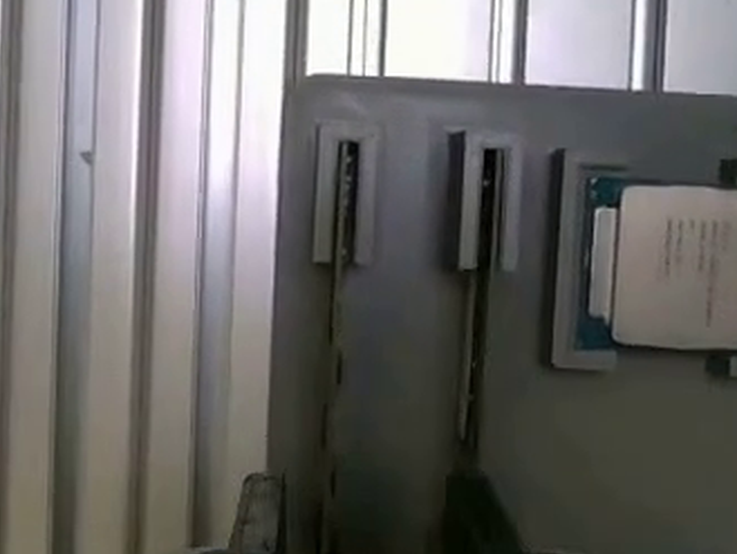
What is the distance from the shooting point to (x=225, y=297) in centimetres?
25.0

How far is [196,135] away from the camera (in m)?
0.245

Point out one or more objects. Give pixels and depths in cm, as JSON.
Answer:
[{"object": "grey slotted parts tray", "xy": [641, 487], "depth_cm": 25.3}, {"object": "thin edge-on ram stick", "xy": [325, 398], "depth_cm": 24.6}]

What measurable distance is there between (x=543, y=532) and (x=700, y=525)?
0.044m

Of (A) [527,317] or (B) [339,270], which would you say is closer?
(B) [339,270]

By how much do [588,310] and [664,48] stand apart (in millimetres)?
79

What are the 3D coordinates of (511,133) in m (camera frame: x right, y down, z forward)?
(0.039, -0.039, 0.242)

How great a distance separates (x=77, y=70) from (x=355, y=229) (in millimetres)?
95

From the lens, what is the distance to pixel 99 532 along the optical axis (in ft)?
0.821

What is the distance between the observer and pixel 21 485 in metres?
0.247

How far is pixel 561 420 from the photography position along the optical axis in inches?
9.82

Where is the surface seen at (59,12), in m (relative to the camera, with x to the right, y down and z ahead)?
(-0.087, -0.075, 0.240)

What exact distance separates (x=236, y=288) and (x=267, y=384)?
28 mm

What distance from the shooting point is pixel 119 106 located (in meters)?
0.243

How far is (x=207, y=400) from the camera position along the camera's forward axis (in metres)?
0.251

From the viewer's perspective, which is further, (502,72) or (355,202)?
(502,72)

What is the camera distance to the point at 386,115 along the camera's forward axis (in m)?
0.240
